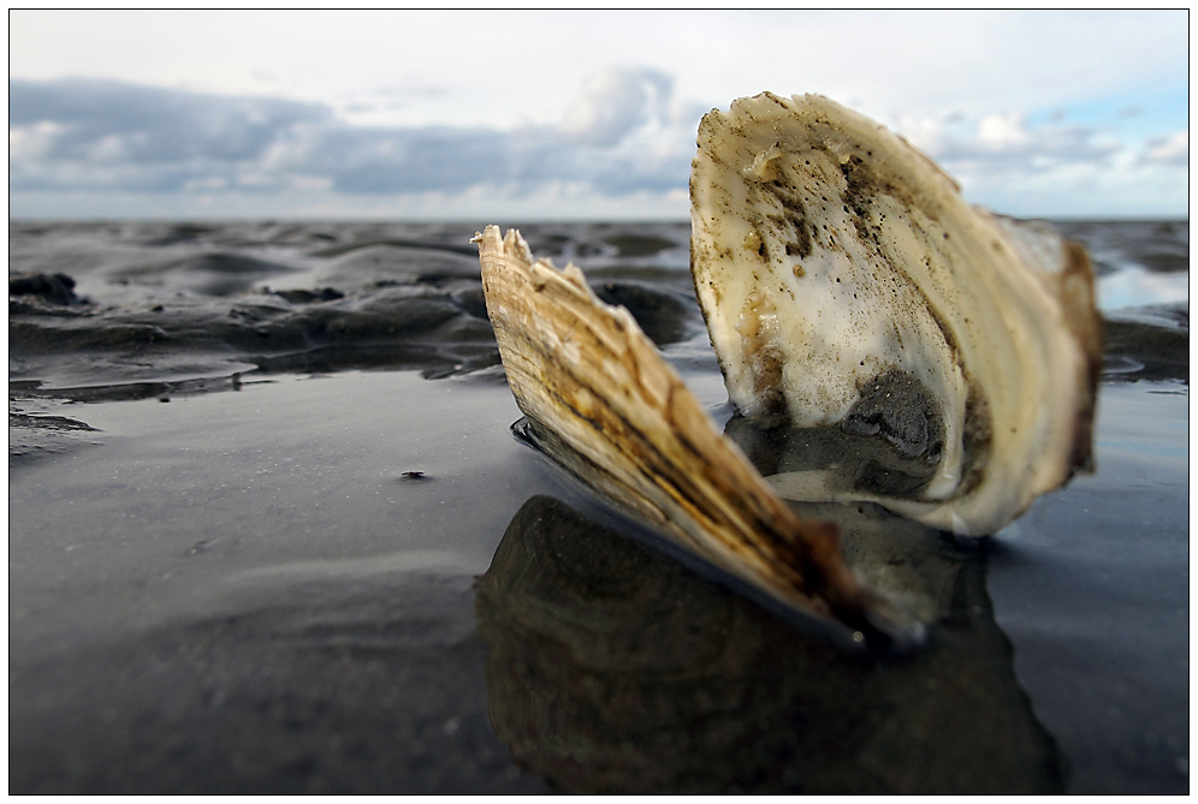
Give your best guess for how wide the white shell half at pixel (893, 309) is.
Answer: 2.4 inches
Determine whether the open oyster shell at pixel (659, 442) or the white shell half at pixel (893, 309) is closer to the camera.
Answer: The open oyster shell
